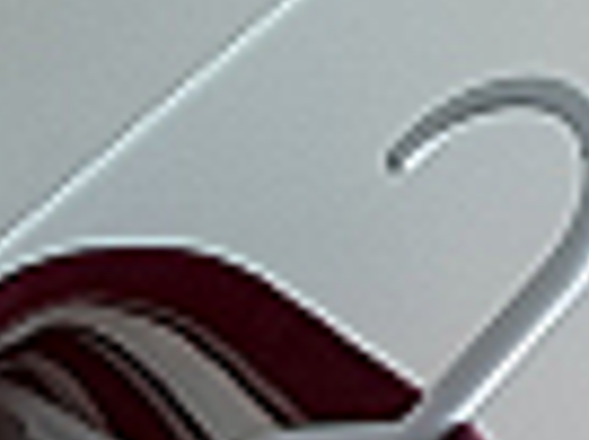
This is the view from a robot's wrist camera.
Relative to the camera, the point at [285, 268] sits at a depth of 16.1 inches.
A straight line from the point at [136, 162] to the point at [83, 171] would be 1.1 inches long.
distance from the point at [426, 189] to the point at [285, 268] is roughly 3.4 inches
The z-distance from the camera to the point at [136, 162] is 15.8 inches.
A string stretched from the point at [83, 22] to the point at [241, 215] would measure 4.9 inches.
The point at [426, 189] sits 16.6 inches from the camera.
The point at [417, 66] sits 15.4 inches from the camera.
